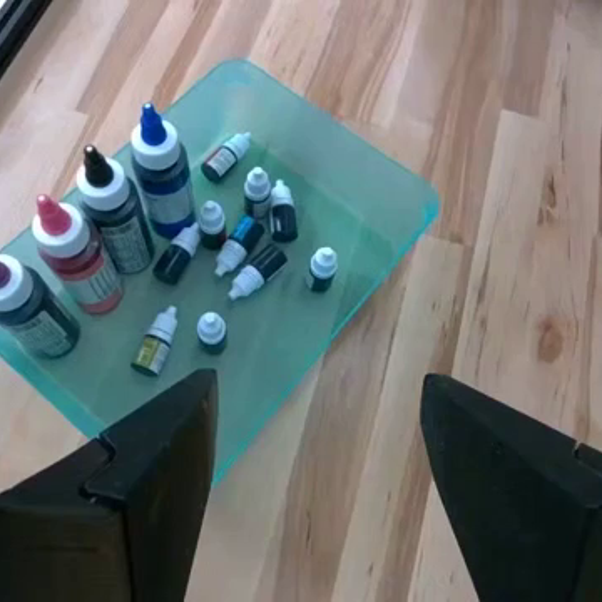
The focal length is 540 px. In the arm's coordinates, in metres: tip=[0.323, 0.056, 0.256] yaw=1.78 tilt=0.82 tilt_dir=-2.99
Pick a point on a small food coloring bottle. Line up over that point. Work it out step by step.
Small food coloring bottle: at (22, 308)
Going straight down, the gripper lands at: (278, 523)
Error right in the picture: about -0.144 m
Error up in the picture: about 0.102 m
Picture right, in the arm's axes = (cos(yaw), sin(yaw)) = (cos(1.78), sin(1.78)) = (-0.208, 0.978)
Picture up, in the arm's axes = (-sin(yaw), cos(yaw)) = (-0.978, -0.208)
Move = error right * picture right + error up * picture up = -0.144 * (-0.208, 0.978) + 0.102 * (-0.978, -0.208) = (-0.070, -0.162) m
New position = tip + move = (0.323, 0.056) + (-0.070, -0.162) = (0.253, -0.106) m
Distance to move = sqrt((-0.070)^2 + (-0.162)^2) = 0.176 m
Lined up to begin with (within 0.02 m)? 0.176 >= 0.02, so no
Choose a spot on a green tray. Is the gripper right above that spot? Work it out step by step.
Green tray: at (365, 201)
Going straight down, the gripper lands at: (278, 523)
Error right in the picture: about 0.066 m
Error up in the picture: about 0.229 m
Picture right, in the arm's axes = (cos(yaw), sin(yaw)) = (cos(1.78), sin(1.78)) = (-0.208, 0.978)
Picture up, in the arm's axes = (-sin(yaw), cos(yaw)) = (-0.978, -0.208)
Move = error right * picture right + error up * picture up = 0.066 * (-0.208, 0.978) + 0.229 * (-0.978, -0.208) = (-0.238, 0.017) m
New position = tip + move = (0.323, 0.056) + (-0.238, 0.017) = (0.085, 0.073) m
Distance to move = sqrt((-0.238)^2 + 0.017^2) = 0.239 m
Lined up (within 0.02 m)? 0.239 >= 0.02, so no
